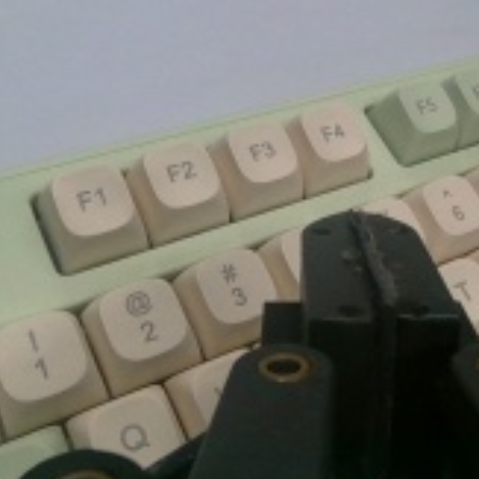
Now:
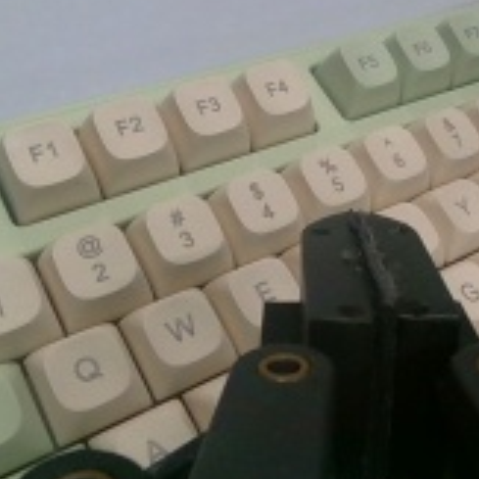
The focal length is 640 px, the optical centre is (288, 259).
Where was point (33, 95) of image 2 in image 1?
[75, 124]
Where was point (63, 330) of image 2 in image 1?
[108, 393]
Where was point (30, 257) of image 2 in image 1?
[75, 310]
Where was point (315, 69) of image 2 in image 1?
[370, 110]
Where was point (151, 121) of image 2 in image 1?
[203, 167]
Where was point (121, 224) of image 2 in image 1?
[169, 277]
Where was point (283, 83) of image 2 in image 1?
[339, 127]
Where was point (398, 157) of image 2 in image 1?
[457, 209]
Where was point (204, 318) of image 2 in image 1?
hidden
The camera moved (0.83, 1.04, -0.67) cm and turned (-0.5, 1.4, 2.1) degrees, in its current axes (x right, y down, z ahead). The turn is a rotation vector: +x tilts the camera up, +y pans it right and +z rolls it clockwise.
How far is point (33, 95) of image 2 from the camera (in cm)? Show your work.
Match in image 1: (75, 124)
Lens distortion: small
Without the rotation = (75, 124) rotated by (0.5, -1.4, -2.1) degrees = (52, 125)
Disparity in y = 125 - 95 = 30 px
Pixels from centre = 125 - 259 = -134 px
Depth = (focal length * move down - pixels from centre * move ahead) / disparity = (640 * 1.04 - (-134) * (-0.67)) / 30 = (665.6 - 89.78) / 30 = 575.82 / 30 = 19.2 cm
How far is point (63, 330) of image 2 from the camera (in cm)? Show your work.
Match in image 1: (108, 393)
Lens distortion: small
Without the rotation = (108, 393) rotated by (0.5, -1.4, -2.1) degrees = (96, 395)
Disparity in y = 395 - 330 = 65 px
Pixels from centre = 395 - 259 = 136 px
Depth = (focal length * move down - pixels from centre * move ahead) / disparity = (640 * 1.04 - 136 * (-0.67)) / 65 = (665.6 - (-91.12)) / 65 = 756.72 / 65 = 11.6 cm
